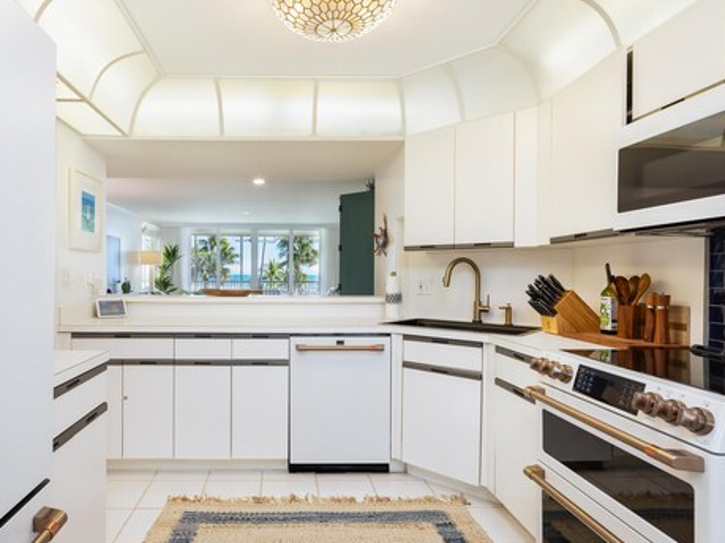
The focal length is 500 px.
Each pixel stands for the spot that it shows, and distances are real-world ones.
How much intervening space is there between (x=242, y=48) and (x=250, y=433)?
85.7 inches

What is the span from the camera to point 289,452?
2905 mm

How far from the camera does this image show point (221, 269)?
11745 mm

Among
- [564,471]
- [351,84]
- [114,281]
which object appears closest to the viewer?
[564,471]

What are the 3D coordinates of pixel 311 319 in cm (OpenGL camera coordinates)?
(-36, -33, -338)

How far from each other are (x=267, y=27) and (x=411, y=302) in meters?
1.93

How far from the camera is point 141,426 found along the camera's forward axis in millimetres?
2819

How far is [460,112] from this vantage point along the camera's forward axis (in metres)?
3.13

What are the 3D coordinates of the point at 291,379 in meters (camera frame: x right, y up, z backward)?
(-0.43, -0.64, -2.90)

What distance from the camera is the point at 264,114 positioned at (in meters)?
3.21

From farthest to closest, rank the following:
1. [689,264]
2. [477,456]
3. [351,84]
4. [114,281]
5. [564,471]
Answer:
[114,281] → [351,84] → [477,456] → [689,264] → [564,471]

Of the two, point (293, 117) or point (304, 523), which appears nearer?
point (304, 523)

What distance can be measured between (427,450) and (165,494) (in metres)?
1.44

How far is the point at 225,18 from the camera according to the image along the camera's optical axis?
7.59ft

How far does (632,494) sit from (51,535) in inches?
57.3

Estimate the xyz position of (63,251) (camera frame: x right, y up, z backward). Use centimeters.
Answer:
(-177, 12, -279)

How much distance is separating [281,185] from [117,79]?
3.63 meters

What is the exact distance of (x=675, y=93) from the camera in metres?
1.76

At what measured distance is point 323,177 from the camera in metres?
4.40

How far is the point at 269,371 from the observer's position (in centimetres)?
290

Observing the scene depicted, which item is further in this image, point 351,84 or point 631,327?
point 351,84

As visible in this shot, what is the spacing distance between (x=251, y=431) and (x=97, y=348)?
1.04 metres

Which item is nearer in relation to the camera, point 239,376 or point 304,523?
point 304,523
